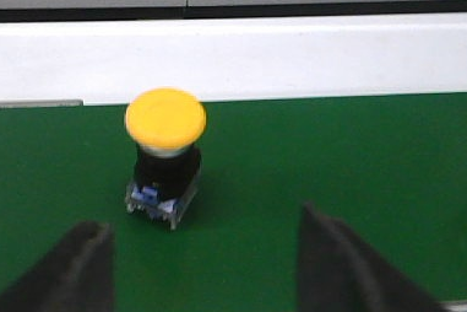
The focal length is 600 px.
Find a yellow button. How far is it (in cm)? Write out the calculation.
Location: (167, 117)
Edge pixels: (125, 118), (205, 118)
Span in pixels = 205 − 125 = 80 px
Actual span ≈ 3.9 cm
Distance from the camera = focal length × actual span ÷ span in pixels = 600 × 3.9 ÷ 80 = 29.2 cm
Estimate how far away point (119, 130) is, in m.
0.38
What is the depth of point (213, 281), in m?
0.31
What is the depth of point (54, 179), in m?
0.35
